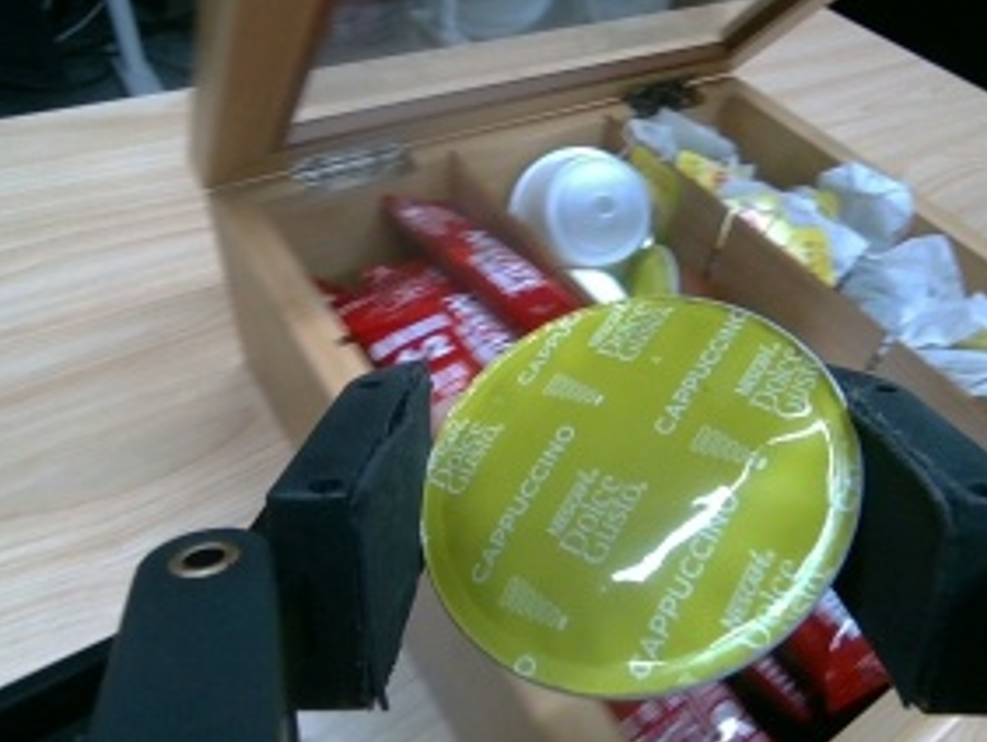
**How wide does the hand have to open to take the lid located at (642, 484)?**
A gripper closing on the lid located at (642, 484) needs an opening of about 4.6 cm.

**camera to the lid located at (642, 484) distance pls**
Seen from the camera, the lid located at (642, 484) lies at a depth of 7.9 cm.

**i need the depth for the wooden box located at (435, 106)**
As far as I can tell, the wooden box located at (435, 106) is 24.4 cm from the camera.

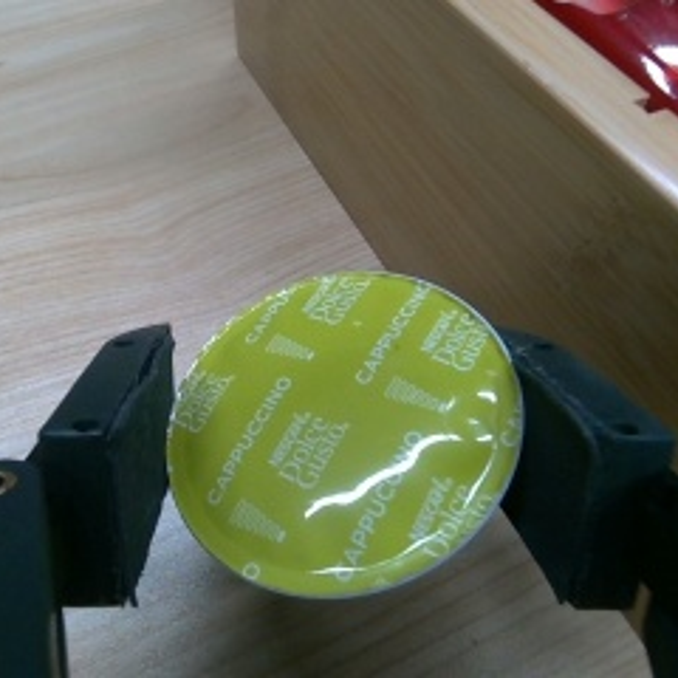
**camera to the lid located at (346, 425) distance pls**
Seen from the camera, the lid located at (346, 425) lies at a depth of 7.8 cm.

